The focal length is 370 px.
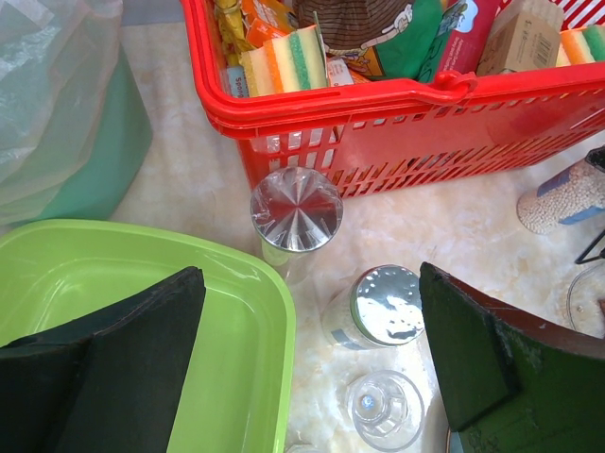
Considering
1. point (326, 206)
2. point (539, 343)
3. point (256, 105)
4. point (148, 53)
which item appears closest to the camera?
point (539, 343)

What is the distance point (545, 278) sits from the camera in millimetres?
446

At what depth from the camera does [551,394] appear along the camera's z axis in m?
0.07

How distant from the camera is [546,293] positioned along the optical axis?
0.44 meters

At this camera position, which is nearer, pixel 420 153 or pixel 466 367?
pixel 466 367

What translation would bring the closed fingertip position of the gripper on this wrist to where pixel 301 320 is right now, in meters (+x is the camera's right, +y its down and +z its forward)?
(-0.008, 0.081, 0.247)

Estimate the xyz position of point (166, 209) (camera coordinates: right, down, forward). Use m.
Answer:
(-0.160, -0.020, 0.420)

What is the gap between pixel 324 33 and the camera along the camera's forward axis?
371 millimetres

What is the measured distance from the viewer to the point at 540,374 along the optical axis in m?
0.07

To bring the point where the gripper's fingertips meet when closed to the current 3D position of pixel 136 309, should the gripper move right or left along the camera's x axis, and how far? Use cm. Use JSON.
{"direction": "left", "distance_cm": 4.6}

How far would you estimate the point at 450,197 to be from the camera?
0.47 metres

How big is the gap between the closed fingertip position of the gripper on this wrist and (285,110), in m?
0.10

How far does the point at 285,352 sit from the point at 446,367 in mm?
210

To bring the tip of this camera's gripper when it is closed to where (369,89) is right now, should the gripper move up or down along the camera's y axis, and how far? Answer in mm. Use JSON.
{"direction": "up", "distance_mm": 97}

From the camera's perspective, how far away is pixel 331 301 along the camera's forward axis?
37.9cm

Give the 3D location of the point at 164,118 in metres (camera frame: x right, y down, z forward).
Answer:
(-0.178, -0.136, 0.458)

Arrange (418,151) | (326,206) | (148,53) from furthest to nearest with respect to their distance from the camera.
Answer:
(148,53) → (418,151) → (326,206)

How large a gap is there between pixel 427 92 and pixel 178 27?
437 millimetres

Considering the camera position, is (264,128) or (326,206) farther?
(326,206)

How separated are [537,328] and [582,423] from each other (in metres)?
0.03

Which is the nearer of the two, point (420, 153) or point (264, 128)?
point (264, 128)

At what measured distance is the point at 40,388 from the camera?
0.199ft

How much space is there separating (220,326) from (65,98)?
0.810 ft

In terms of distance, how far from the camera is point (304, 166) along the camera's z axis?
12.06 inches

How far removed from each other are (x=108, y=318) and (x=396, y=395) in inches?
14.11

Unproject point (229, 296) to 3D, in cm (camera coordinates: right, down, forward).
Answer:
(-8.3, 7.4, 39.0)

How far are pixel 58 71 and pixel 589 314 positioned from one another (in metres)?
0.56
